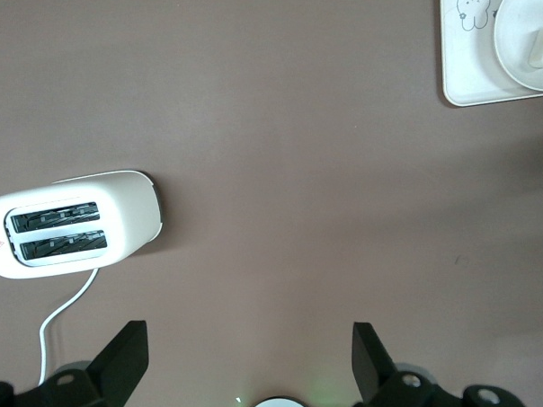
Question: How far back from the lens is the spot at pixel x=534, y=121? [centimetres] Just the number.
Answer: 60.7

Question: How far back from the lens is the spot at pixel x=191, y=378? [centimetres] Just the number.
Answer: 71.0

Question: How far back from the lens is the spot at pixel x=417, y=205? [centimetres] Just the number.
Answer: 63.7

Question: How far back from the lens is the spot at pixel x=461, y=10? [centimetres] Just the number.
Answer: 57.6

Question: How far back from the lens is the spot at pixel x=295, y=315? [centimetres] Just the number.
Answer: 68.1

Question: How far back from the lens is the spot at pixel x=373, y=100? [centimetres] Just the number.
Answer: 60.6

